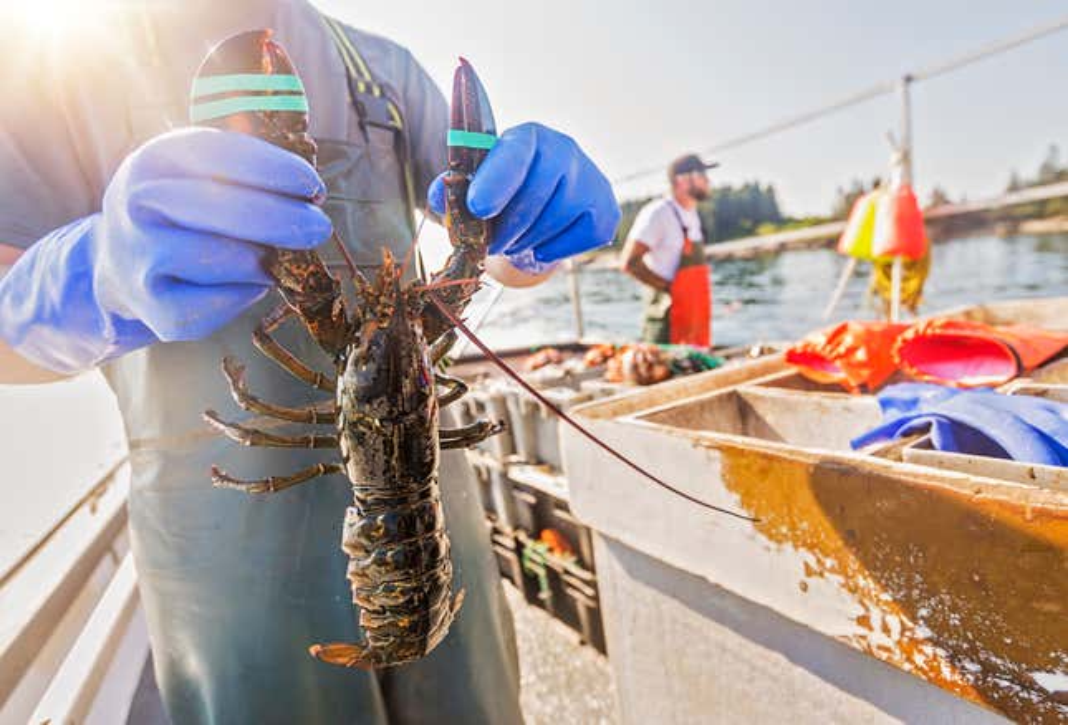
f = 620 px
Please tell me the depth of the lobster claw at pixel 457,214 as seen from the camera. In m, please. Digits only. 0.400
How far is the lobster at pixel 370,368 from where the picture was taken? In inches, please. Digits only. 17.2
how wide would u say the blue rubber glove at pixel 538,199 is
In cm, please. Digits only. 12.8
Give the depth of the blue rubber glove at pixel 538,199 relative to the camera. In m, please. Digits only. 0.415
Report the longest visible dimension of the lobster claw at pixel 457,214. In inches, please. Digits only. 6.5
